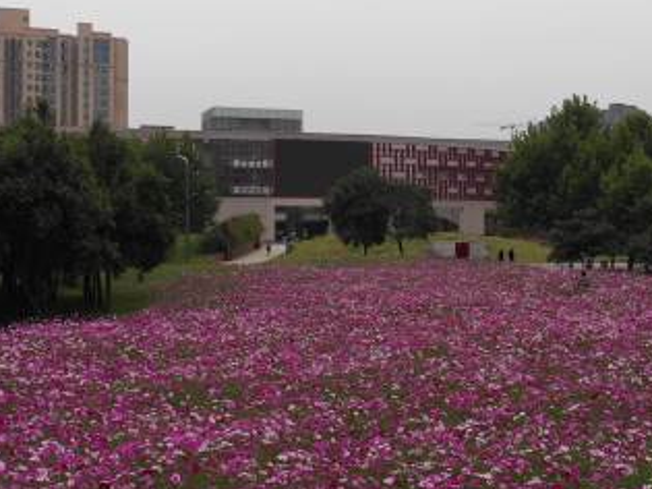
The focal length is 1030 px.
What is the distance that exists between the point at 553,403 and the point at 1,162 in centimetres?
2122

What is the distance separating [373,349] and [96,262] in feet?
49.0

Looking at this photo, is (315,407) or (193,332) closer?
(315,407)

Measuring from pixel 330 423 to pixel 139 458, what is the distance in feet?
8.55

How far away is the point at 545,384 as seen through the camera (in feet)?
50.9

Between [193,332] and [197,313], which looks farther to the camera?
[197,313]

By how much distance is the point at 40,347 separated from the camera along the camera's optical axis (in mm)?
20657

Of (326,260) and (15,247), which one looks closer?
(15,247)

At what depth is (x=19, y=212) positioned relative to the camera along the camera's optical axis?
30795 millimetres

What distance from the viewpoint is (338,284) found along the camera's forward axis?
3779 cm

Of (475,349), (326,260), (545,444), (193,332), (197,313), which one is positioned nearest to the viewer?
(545,444)

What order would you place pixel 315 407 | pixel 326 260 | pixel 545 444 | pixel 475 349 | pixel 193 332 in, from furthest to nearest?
pixel 326 260
pixel 193 332
pixel 475 349
pixel 315 407
pixel 545 444

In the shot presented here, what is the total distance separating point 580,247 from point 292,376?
1585 inches

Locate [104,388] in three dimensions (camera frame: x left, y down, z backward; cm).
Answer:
(330, 217, -1617)

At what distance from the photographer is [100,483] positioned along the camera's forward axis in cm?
1049

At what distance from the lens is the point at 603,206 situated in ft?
198

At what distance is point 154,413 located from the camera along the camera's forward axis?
13988mm

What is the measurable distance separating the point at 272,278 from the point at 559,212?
128ft

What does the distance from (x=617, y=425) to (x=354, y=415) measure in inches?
135

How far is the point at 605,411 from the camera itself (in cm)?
1365

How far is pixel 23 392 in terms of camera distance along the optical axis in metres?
15.9

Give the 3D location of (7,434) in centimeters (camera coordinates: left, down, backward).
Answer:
(376, 225, -1293)

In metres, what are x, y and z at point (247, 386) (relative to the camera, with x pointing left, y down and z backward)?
(1.17, 2.16, -16.04)
